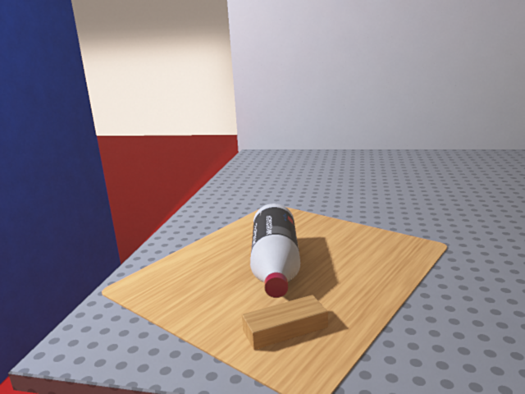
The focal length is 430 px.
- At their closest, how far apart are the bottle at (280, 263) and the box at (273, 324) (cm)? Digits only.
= 1.4
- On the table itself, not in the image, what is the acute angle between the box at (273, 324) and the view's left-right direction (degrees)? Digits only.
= 21
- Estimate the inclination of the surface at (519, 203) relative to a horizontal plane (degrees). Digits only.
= 0
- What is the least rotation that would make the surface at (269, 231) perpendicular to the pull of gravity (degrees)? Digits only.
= 11
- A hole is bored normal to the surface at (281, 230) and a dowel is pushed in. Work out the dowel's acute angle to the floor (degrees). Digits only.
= 71
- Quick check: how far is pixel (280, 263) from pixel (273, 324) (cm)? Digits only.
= 9.5
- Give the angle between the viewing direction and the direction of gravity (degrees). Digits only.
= 70
